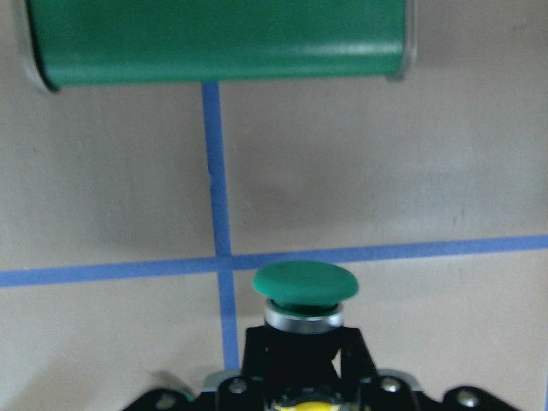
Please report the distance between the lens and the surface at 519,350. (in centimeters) Close to 28.4 cm.
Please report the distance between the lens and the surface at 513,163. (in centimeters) Close to 26.0 cm.
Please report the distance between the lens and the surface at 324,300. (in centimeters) Close to 14.9 cm.
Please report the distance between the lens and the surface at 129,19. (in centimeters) Close to 15.5 cm.
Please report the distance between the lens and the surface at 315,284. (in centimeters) Close to 15.5 cm.
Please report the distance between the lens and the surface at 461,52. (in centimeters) Close to 24.4 cm.
